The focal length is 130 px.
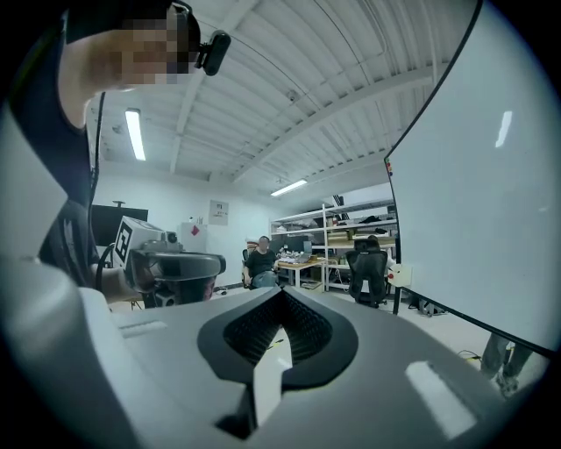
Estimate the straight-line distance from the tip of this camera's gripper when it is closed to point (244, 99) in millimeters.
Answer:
1982

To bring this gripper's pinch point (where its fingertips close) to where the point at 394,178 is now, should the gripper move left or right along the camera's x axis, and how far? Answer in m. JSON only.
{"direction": "right", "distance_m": 0.733}

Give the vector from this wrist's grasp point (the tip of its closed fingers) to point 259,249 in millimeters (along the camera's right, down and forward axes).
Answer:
(-382, 419, 2108)

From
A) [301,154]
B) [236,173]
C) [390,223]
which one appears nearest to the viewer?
[390,223]

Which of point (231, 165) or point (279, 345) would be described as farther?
point (231, 165)

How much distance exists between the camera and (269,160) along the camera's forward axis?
262.0 cm

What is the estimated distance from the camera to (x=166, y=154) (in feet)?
6.482

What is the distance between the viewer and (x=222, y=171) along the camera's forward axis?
2.956m

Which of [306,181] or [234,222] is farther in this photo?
[234,222]

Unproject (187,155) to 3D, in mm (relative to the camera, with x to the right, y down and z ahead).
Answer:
(-1904, -1328, 2183)

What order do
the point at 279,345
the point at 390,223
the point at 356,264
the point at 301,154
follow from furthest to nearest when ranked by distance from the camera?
the point at 301,154
the point at 390,223
the point at 356,264
the point at 279,345

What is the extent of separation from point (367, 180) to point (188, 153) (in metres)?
3.872

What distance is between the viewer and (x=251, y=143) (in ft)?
6.858

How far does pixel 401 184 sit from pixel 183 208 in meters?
3.345

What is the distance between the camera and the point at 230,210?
3.090m

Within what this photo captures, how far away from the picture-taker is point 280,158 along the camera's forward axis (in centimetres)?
257.3

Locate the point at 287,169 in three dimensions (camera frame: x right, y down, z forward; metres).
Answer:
(0.141, -1.232, 3.028)

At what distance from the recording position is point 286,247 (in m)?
3.172

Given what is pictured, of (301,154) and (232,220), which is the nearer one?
(301,154)

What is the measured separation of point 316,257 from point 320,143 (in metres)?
2.137

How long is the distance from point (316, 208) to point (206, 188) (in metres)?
3.525

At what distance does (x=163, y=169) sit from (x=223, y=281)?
2.842 m

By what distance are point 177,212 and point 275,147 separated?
2.336 m

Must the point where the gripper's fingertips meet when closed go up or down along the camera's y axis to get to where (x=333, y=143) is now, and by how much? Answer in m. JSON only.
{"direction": "up", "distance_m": 1.434}

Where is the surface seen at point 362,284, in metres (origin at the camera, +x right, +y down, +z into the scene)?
(0.956, 0.747, 1.357)

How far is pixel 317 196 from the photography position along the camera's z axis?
3.623 meters

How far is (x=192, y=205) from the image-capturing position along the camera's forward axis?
2.571 m
